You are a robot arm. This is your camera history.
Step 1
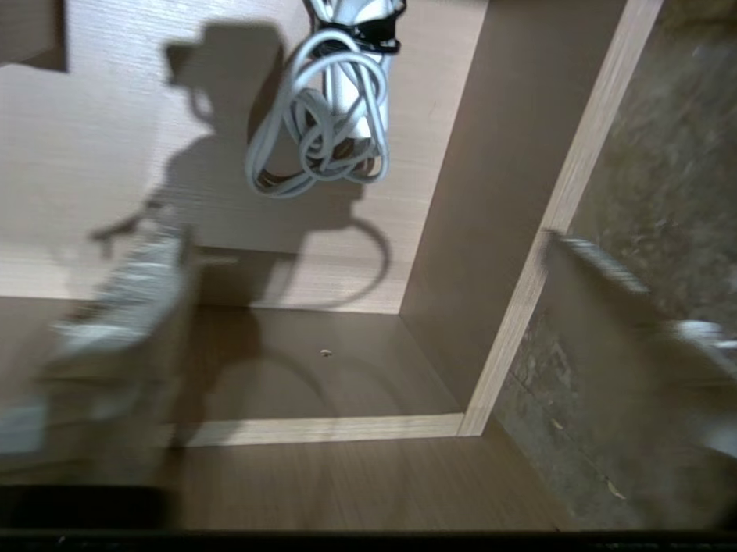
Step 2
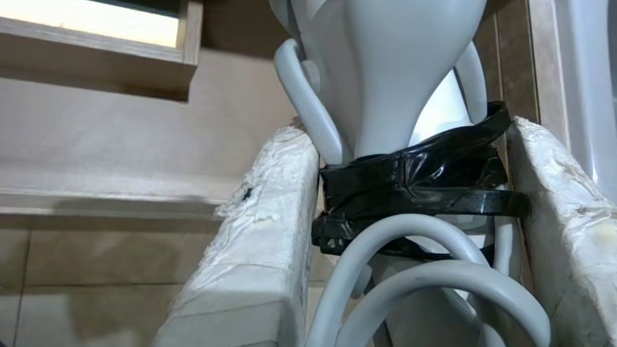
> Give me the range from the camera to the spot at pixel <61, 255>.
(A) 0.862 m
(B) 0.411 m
A
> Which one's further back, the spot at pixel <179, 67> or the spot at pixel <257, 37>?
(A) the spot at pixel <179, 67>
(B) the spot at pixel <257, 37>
B
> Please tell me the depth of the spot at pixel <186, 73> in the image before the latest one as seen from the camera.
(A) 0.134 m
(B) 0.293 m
B
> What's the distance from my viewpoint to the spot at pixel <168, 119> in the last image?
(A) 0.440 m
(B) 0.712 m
B
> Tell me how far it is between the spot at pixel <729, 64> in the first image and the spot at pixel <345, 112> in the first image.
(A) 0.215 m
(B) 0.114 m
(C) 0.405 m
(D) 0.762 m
A
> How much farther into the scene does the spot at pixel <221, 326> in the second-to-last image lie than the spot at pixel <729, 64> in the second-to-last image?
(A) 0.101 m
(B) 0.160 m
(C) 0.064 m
C
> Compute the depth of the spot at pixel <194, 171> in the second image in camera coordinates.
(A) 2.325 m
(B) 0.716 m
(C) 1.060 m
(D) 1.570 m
B
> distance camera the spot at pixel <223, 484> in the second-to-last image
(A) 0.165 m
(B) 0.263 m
B
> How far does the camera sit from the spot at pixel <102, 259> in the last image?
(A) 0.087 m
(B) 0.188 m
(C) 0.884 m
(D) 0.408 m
C
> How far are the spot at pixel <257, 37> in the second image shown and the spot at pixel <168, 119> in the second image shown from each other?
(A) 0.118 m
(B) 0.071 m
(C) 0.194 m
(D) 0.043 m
C
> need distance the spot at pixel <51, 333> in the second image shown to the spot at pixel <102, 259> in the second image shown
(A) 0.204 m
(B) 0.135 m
B
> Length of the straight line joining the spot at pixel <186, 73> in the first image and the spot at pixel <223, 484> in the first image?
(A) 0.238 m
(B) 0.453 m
A
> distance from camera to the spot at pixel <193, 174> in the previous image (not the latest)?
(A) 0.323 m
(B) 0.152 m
A
